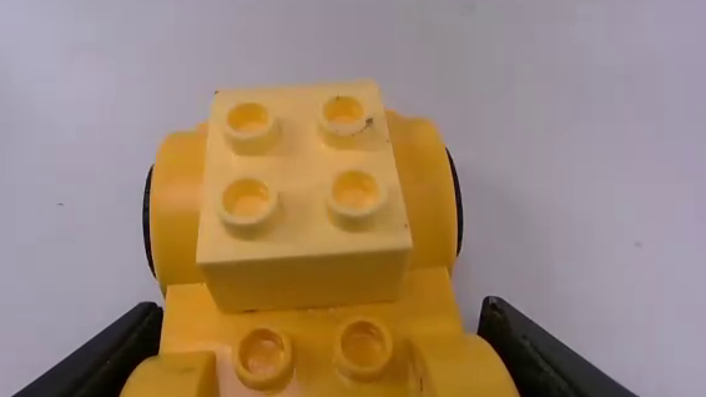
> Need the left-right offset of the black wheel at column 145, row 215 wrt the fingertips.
Probably 3.4 centimetres left.
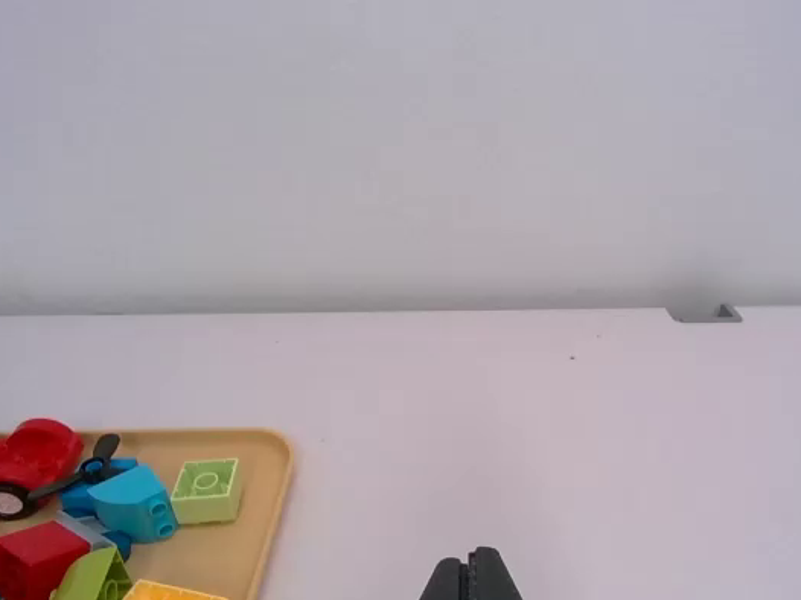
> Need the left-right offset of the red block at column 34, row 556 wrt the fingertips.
Probably 21.1 centimetres left.
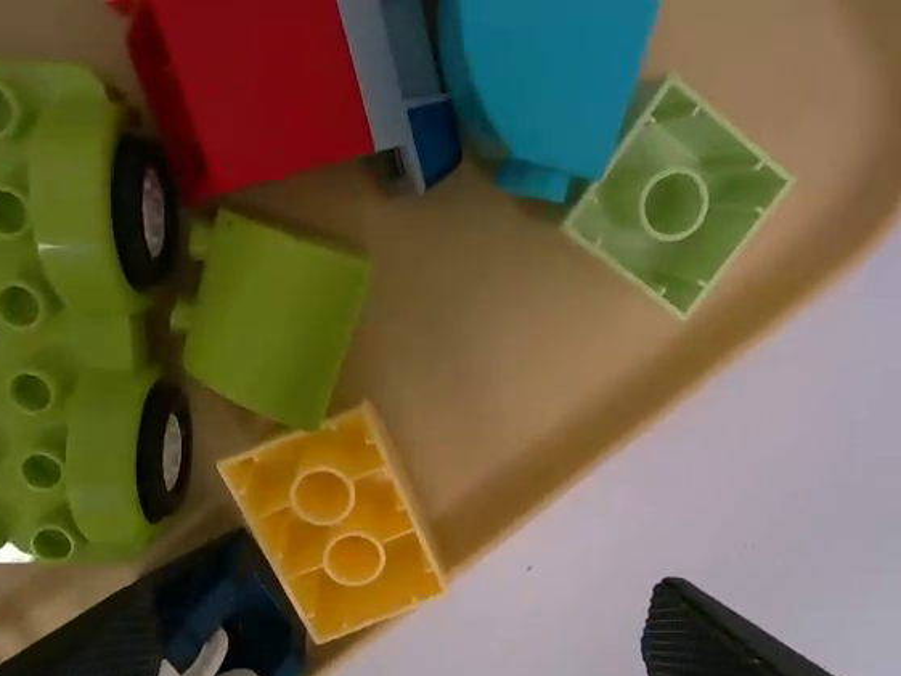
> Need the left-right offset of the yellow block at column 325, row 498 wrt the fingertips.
Probably 1.6 centimetres left.
